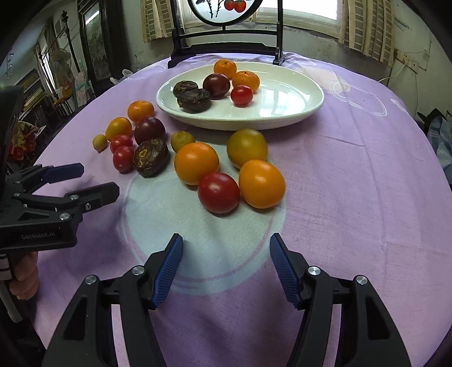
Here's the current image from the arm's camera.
With two side-by-side cameras at this spot, which would have the smaller pixel offset between views: the orange fruits or the round painted screen?
the round painted screen
Which direction should the round painted screen be pushed, away from the camera or toward the camera, so it ends up the same distance from the lens as the orange fruits?
toward the camera
